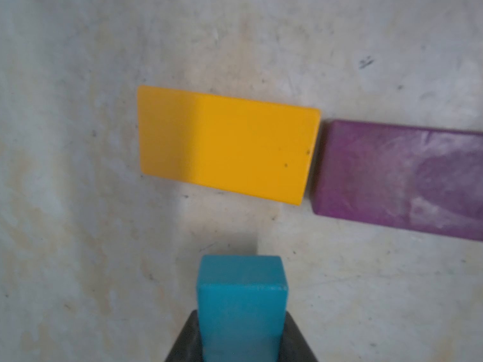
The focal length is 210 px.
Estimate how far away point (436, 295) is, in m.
0.085
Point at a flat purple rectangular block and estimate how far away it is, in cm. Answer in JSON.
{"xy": [417, 181], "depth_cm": 6.3}
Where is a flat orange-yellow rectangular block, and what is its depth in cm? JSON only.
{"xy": [225, 144], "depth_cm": 6.9}
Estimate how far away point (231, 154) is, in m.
0.070
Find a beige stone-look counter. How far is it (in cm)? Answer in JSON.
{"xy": [53, 224], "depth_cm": 11.8}
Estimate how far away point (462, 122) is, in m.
0.066
